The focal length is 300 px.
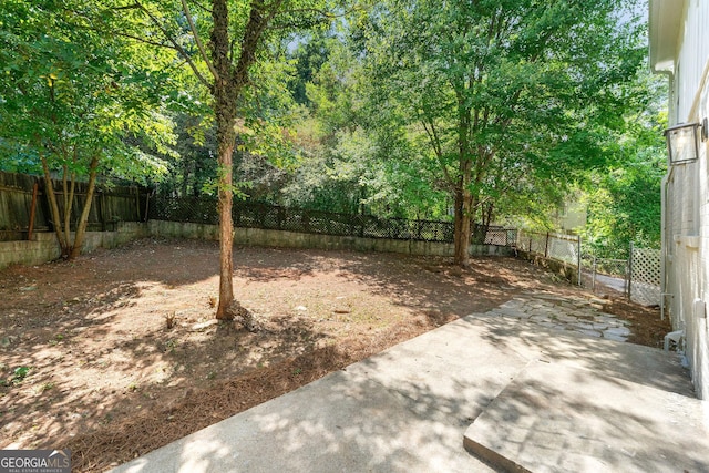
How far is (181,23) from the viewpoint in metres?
5.32

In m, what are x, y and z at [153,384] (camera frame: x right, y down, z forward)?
(-1.68, 1.24, 2.54)

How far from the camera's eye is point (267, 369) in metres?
2.88

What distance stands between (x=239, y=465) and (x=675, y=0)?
24.4 feet

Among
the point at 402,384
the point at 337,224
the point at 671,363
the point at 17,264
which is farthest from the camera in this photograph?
the point at 337,224

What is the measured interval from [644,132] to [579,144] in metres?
5.83

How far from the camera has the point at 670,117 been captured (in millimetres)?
5730

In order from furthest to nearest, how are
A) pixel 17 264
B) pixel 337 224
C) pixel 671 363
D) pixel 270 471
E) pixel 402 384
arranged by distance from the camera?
pixel 337 224, pixel 17 264, pixel 671 363, pixel 402 384, pixel 270 471

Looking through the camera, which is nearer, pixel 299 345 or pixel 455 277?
pixel 299 345

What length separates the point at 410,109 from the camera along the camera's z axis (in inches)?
290

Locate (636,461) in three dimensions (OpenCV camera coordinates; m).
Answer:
(1.58, 1.26, 1.70)

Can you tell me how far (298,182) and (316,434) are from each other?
32.0 ft

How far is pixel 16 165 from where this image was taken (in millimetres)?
6180

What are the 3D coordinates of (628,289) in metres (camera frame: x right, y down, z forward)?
(6.08, 1.18, 6.74)

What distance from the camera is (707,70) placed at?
236 centimetres

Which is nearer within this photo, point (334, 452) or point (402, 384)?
point (334, 452)

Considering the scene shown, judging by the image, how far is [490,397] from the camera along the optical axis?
257 centimetres

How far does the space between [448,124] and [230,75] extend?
642cm

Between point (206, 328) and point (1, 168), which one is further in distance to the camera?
point (1, 168)

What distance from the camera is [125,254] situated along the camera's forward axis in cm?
773

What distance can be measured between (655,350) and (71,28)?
771cm

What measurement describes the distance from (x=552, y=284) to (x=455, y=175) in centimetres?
400

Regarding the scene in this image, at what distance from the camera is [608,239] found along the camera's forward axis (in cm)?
1243
